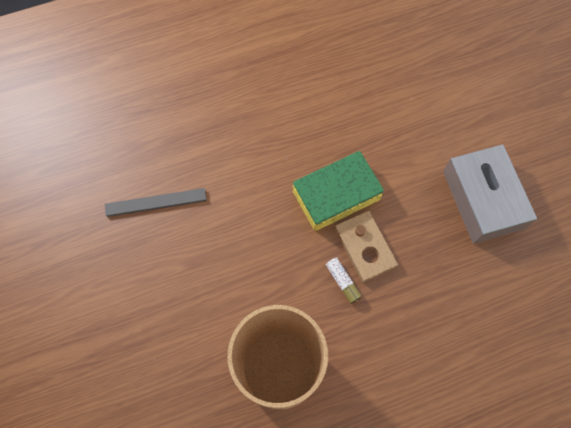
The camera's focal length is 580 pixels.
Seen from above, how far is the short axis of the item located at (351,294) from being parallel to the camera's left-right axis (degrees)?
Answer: approx. 30°
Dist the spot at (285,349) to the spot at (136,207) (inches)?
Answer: approx. 9.1 inches
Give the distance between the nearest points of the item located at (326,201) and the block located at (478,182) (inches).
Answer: approx. 3.2 inches
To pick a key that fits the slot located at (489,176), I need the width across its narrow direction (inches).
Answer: approx. 0.5 inches
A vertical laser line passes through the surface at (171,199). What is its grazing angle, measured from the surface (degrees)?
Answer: approx. 89°
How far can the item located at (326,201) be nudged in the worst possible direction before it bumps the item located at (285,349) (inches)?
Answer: approx. 4.6 inches
